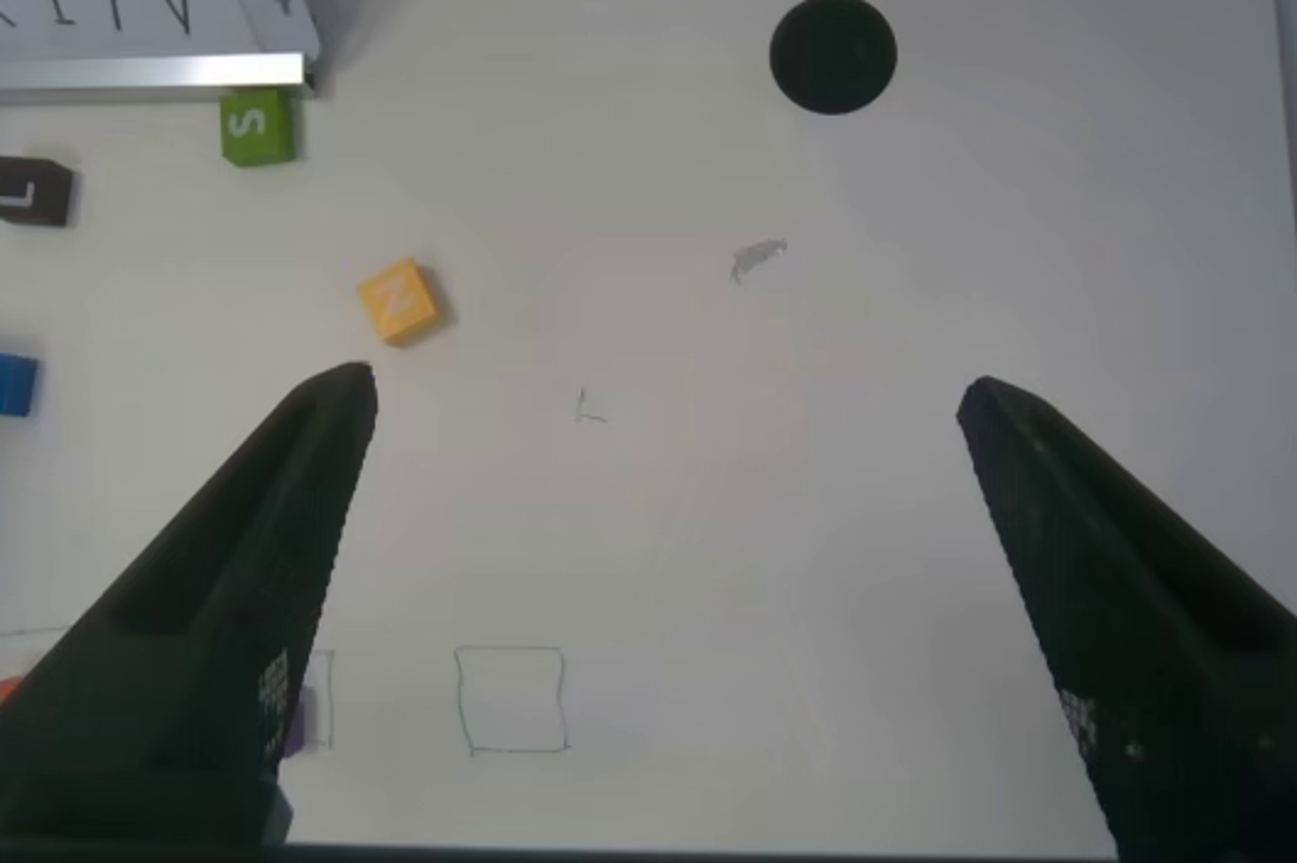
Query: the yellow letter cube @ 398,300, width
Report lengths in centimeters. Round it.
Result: Roughly 3cm
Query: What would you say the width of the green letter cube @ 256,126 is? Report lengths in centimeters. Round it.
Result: Roughly 3cm
